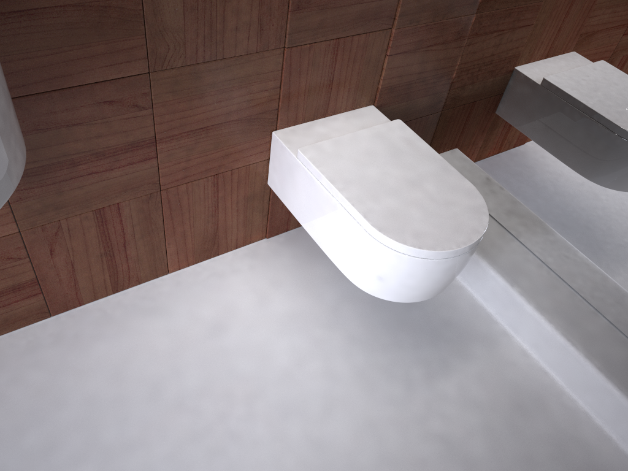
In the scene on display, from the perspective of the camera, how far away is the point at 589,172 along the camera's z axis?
137cm

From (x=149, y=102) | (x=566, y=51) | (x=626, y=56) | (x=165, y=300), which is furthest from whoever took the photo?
(x=165, y=300)

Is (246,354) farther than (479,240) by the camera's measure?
Yes

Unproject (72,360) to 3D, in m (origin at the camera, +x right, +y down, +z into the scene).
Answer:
(-0.59, 0.30, 1.33)

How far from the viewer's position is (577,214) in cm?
144

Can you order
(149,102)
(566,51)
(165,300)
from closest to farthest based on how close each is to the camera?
(149,102) → (566,51) → (165,300)

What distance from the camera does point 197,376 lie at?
52.8 inches

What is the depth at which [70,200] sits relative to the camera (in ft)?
3.90

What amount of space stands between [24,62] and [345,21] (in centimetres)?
69

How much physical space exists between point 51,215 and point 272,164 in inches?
21.6

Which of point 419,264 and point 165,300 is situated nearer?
point 419,264

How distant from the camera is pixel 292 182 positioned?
1381 millimetres

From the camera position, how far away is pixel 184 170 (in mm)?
1313

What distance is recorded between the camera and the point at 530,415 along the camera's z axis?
1.39m

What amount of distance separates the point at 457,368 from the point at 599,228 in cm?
52

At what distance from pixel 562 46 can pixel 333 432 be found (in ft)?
3.55

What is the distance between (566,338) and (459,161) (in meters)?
0.63

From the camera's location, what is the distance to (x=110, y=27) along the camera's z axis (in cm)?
98

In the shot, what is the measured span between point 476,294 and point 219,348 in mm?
774

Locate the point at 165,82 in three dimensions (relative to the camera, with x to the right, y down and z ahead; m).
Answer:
(-0.31, -0.32, 1.12)

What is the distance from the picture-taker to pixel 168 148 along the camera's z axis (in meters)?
1.24

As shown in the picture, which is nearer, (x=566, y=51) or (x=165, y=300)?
(x=566, y=51)

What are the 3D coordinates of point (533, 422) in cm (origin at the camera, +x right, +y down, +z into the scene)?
(56, 47, 137)
